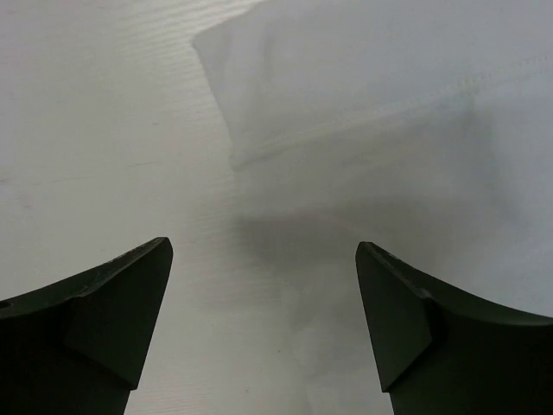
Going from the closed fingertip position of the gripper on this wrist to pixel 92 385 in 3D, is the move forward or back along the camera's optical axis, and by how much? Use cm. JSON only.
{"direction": "back", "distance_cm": 6.2}

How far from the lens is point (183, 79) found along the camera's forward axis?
18.5cm

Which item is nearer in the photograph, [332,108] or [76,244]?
[332,108]

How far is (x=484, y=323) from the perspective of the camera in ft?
0.20

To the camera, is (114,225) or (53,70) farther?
(114,225)

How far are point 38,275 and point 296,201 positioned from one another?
0.20 meters

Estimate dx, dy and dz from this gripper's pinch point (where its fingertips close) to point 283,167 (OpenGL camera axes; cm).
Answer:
(1.0, 4.3, -4.6)

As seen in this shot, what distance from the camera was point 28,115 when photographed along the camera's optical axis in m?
0.20

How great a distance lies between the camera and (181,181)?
206mm

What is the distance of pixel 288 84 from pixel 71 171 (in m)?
0.15

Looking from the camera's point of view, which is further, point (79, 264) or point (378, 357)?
point (79, 264)

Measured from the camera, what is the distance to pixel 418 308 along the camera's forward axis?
3.39 inches

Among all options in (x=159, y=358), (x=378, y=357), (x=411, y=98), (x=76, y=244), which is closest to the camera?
(x=378, y=357)

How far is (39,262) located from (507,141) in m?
0.31

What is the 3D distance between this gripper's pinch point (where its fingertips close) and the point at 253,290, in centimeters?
8.6

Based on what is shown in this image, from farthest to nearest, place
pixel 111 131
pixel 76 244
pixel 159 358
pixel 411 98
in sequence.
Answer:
pixel 159 358, pixel 76 244, pixel 111 131, pixel 411 98

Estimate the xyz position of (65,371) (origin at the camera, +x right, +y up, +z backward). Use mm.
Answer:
(-48, -36, -77)

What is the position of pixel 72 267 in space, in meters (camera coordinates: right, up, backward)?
(-0.145, -0.039, -0.238)

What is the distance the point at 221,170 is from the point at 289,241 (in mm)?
60

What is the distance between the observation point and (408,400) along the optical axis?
93mm

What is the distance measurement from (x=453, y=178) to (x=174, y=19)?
173mm

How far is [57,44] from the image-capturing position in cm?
18.6

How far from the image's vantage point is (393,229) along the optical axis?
0.20 m

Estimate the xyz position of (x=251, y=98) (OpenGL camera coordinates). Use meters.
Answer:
(-0.014, 0.062, -0.184)

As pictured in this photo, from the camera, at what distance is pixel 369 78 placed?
17.4cm

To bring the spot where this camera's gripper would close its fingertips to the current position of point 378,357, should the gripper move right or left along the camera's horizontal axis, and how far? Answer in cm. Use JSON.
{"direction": "right", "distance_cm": 4.3}

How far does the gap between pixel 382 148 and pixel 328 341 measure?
0.446 feet
